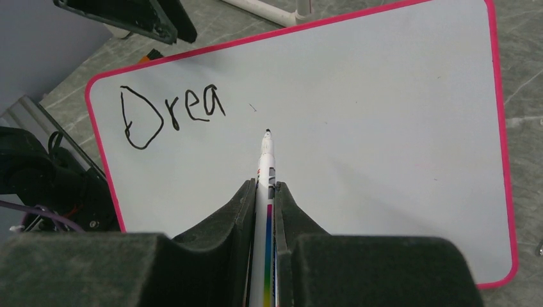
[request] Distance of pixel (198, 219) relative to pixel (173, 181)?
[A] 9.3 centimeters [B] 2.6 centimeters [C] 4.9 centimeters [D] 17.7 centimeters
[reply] C
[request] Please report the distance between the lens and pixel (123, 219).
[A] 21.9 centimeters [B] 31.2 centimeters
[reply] B
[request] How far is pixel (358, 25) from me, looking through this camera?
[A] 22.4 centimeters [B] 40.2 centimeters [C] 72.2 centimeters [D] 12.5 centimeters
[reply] A
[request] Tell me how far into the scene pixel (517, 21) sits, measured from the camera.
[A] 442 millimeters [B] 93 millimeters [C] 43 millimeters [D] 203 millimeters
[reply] A
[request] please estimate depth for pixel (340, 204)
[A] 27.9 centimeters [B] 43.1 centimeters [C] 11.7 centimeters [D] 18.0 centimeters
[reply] A
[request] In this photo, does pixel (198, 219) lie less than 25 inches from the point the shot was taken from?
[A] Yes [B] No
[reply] A
